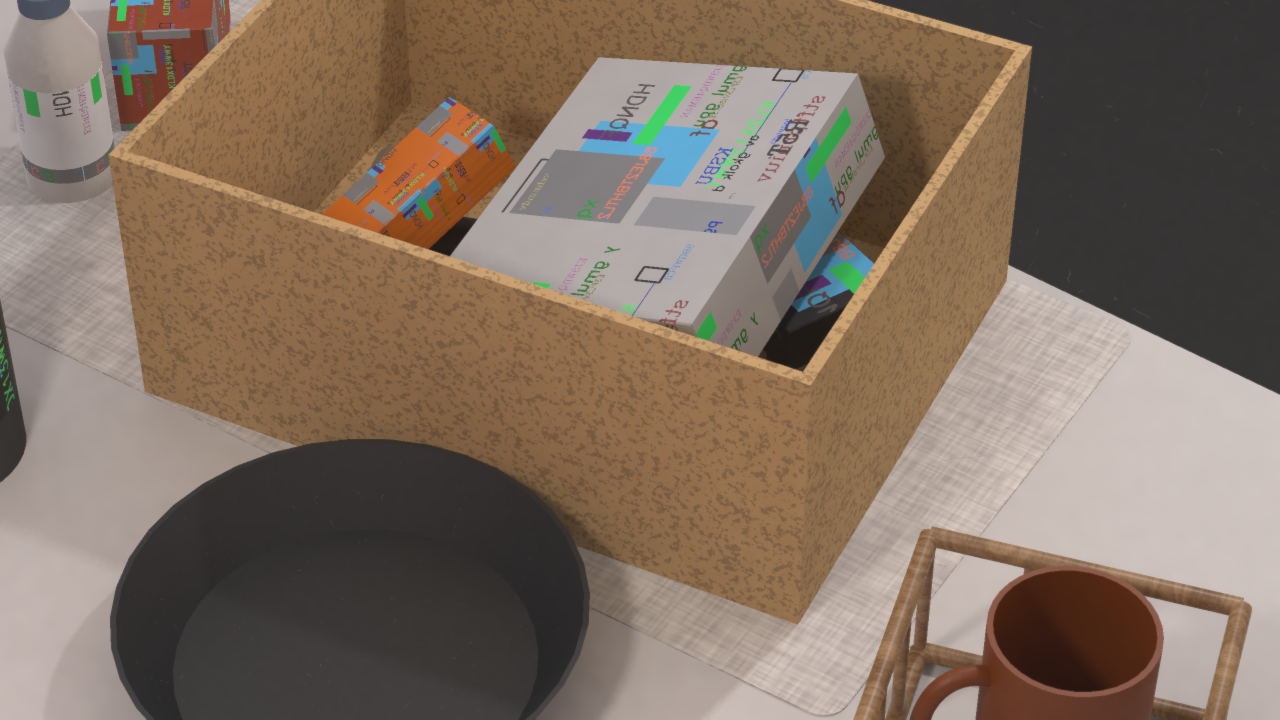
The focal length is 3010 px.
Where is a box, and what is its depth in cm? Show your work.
Position in the image: (685, 193)
Edges: (545, 129), (840, 226)
Size in pixels = √((840 - 545)² + (226 - 129)²) = 311 px
Actual size ≈ 17.8 cm
Depth = focal length · actual size / size in pixels = 3010 · 17.8 / 311 = 172.3 cm
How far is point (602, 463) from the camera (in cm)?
154.7
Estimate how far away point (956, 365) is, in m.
1.702
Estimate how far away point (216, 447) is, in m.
1.655
